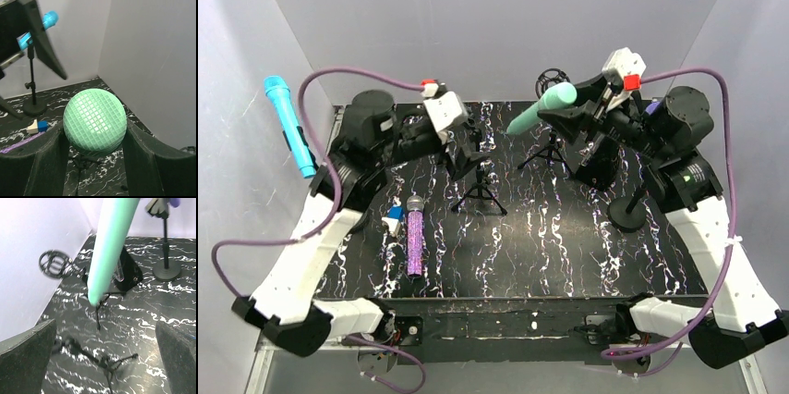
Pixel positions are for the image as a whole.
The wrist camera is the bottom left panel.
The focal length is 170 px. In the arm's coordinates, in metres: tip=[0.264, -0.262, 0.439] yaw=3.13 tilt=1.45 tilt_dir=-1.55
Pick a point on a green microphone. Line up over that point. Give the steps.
Green microphone: pixel (111, 245)
Going straight down, the gripper lands at: (149, 384)
Offset right in the image: about 0.009 m (measured parallel to the ground, though from here the point appears left of the landing spot)
Offset up in the image: about 0.089 m
Image right, in the arm's axes = (cos(yaw), sin(yaw)) = (cos(3.13), sin(3.13)) = (-1.000, 0.012)
Image up, in the arm's axes = (-sin(yaw), cos(yaw)) = (-0.012, -1.000)
Move = offset right * image right + offset up * image up = 0.009 * (-1.000, 0.012) + 0.089 * (-0.012, -1.000) = (-0.010, -0.089) m
New position = tip + move = (0.264, -0.262) + (-0.010, -0.089) = (0.254, -0.351) m
Distance to move = sqrt((-0.010)^2 + (-0.089)^2) = 0.090 m
Lined up before moving (within 0.02 m)? 0.090 >= 0.02, so no
